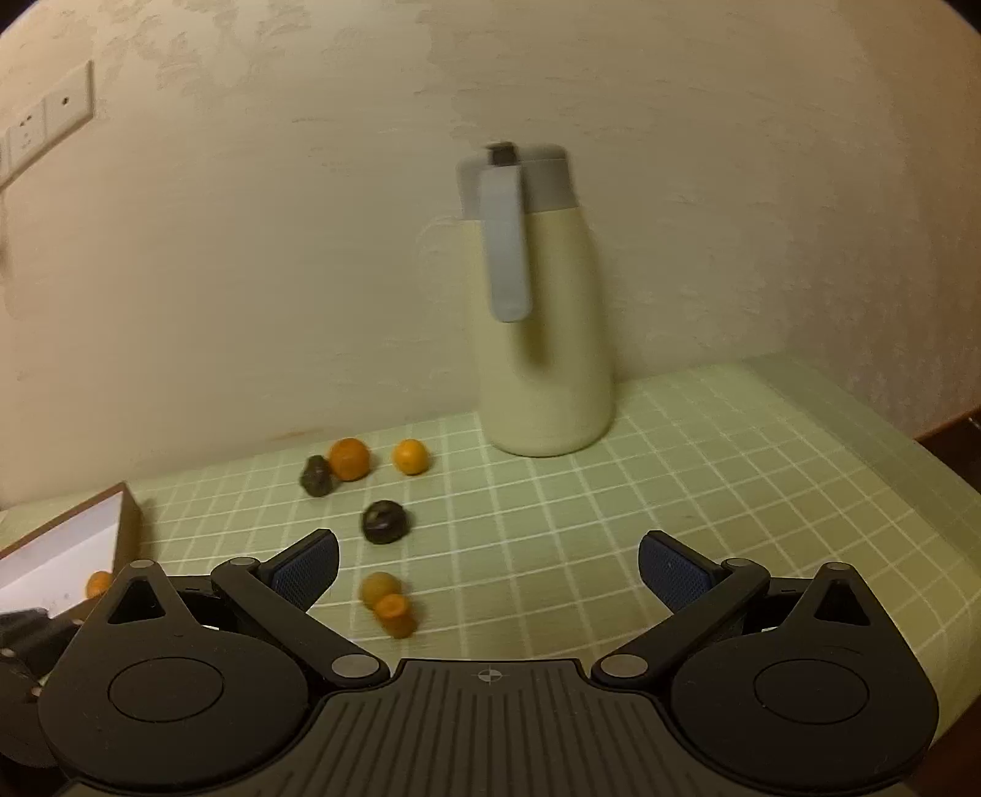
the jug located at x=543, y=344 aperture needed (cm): 11.5
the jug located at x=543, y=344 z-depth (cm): 36.6
